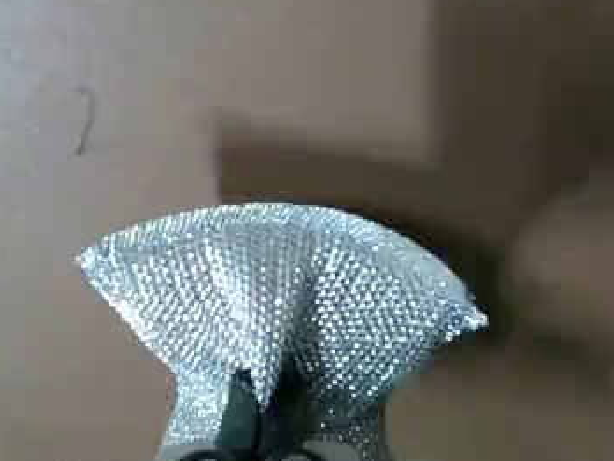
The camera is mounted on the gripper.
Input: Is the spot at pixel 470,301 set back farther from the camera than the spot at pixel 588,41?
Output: yes
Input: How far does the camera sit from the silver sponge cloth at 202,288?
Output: 14.7 centimetres
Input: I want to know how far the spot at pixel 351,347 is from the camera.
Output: 14.5 centimetres
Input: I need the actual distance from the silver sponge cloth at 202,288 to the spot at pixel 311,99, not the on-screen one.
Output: 4.7 centimetres
